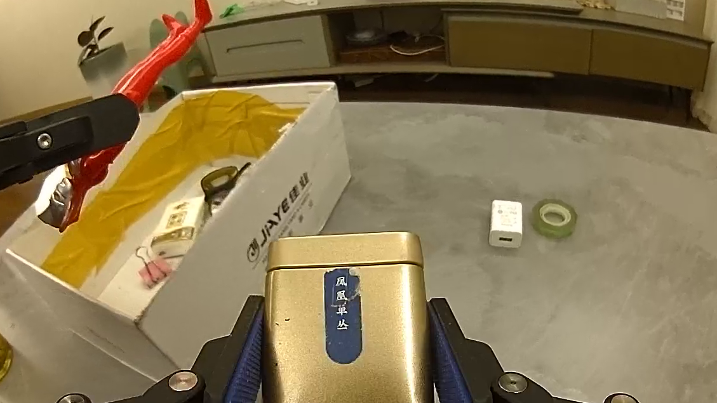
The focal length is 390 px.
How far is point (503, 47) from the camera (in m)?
1.316
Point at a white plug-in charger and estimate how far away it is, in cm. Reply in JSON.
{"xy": [506, 223], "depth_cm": 34.0}
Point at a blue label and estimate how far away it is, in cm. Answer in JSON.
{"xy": [343, 337], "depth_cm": 9.9}
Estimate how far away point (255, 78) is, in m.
1.755
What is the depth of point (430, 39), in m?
1.580
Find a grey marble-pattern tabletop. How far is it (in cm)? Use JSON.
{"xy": [635, 324], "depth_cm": 24.8}
